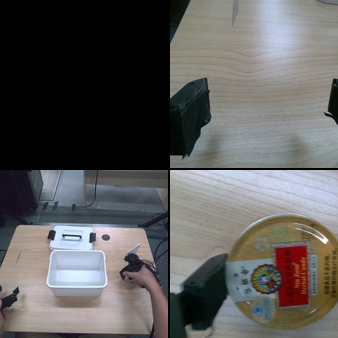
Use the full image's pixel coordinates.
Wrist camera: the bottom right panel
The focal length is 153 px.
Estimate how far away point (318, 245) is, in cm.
7.4
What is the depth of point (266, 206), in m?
0.099
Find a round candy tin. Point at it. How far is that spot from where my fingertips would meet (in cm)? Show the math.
Where the fingertips would meet: pixel (286, 262), depth: about 11.2 cm
Round candy tin: pixel (286, 271), depth: about 7.5 cm
Ahead = object depth - fingertip depth = 7.5 - 11.2 = -3.7 cm
Right of the fingertips: about -0.3 cm
Down from the fingertips: about 0.2 cm
Total distance = sqrt(ahead^2 + right^2 + down^2) = sqrt((-3.7)^2 + (-0.3)^2 + 0.2^2) = 3.7 cm
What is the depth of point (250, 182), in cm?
9.6
